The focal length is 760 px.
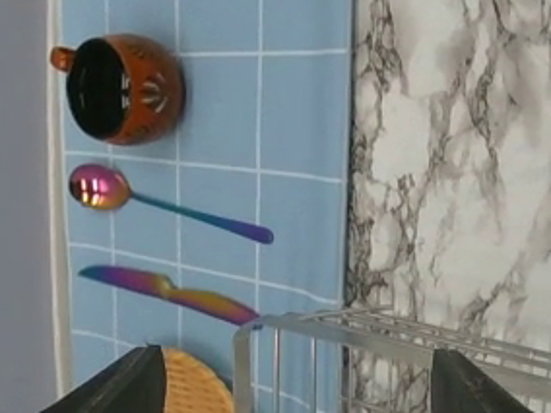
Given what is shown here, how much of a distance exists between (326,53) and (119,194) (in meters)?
0.234

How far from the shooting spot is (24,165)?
27.87 inches

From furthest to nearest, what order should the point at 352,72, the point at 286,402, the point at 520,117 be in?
the point at 286,402 > the point at 352,72 > the point at 520,117

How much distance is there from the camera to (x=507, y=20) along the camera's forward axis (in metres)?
0.430

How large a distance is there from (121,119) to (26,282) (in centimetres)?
22.3

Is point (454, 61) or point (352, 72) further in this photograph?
point (352, 72)

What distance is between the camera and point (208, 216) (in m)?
0.594

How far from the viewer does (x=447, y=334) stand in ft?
1.545

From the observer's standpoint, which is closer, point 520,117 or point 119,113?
point 520,117

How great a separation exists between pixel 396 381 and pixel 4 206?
39.5 cm

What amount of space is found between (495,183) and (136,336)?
1.173 feet

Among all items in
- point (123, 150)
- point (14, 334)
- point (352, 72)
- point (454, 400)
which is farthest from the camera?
point (14, 334)

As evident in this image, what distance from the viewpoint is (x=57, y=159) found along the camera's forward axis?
2.349 ft

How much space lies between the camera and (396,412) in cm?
49.9

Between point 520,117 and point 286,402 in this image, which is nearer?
point 520,117

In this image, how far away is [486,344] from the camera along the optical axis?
454 millimetres

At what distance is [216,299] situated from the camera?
1.950 ft

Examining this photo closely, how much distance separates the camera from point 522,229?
434 mm

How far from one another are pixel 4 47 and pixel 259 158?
27.2 cm

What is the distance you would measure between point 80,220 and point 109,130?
146 mm

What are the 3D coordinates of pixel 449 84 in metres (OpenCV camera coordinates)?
(0.104, -0.073, 0.456)

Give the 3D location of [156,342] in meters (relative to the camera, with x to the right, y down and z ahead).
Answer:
(-0.101, 0.116, 0.648)

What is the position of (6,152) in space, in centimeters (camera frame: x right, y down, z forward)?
(-23.6, -4.6, 69.2)
